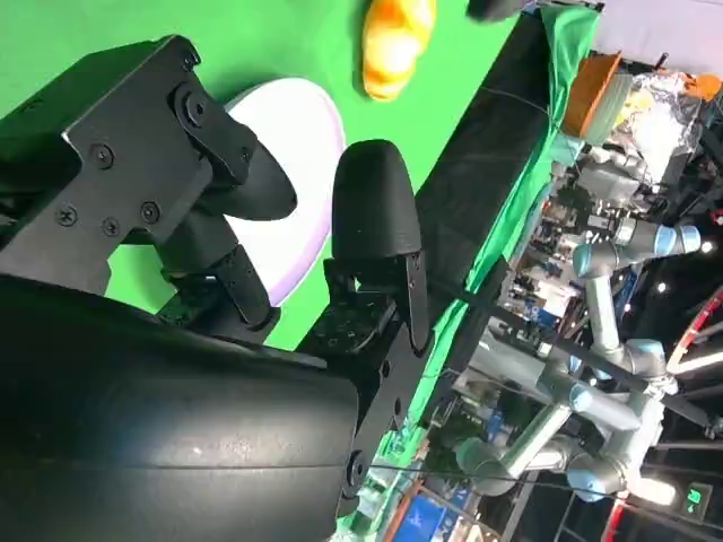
[INFO] point 534,44 camera depth: 0.919 m.
[INFO] sensor-to-point 644,245 distance: 1.119 m.
[INFO] camera range to point 591,487: 1.107 m.
[INFO] point 508,116 depth from viewpoint: 0.950 m.
[INFO] point 490,169 depth value: 0.961 m.
[INFO] depth to point 328,137: 0.353 m.
[INFO] point 296,267 depth estimate: 0.400 m.
